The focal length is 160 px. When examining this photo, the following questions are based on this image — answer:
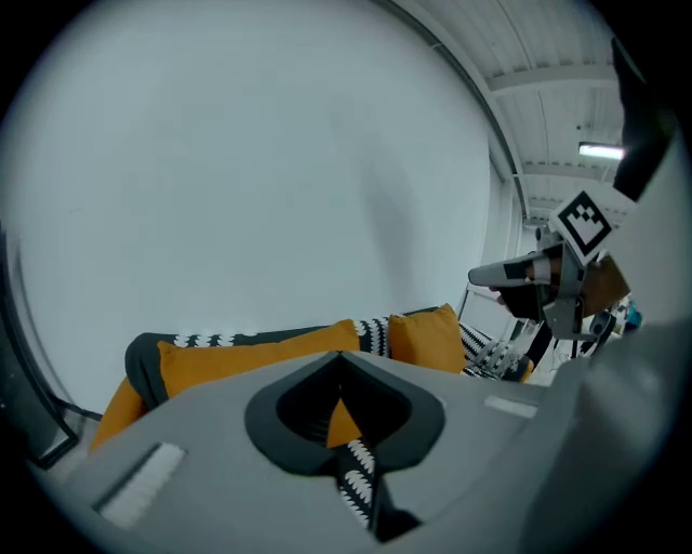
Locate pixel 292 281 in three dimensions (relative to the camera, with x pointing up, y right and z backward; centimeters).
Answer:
(-1.8, -17.0, -50.9)

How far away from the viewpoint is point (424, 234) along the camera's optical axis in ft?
2.485

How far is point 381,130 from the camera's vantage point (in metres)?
0.552

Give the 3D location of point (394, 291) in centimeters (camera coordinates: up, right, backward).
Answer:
(-7.0, 22.4, -73.1)

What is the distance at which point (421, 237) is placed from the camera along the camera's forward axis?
2.459ft

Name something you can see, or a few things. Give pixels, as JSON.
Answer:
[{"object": "ceiling light", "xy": [600, 153]}]

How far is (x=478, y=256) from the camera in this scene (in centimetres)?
110.4

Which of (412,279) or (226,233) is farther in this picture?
(412,279)

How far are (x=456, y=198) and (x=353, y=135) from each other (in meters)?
0.760

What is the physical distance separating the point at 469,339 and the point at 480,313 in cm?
54.7

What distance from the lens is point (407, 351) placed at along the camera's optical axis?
0.537 m

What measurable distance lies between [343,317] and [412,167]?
75.6cm

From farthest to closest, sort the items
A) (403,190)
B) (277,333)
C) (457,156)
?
(457,156)
(403,190)
(277,333)

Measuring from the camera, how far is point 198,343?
1.133 ft

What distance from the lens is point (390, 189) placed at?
2.057 ft

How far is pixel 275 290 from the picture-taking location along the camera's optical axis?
1.591ft

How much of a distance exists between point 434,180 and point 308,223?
2.385ft

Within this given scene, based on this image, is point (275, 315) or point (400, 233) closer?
point (275, 315)
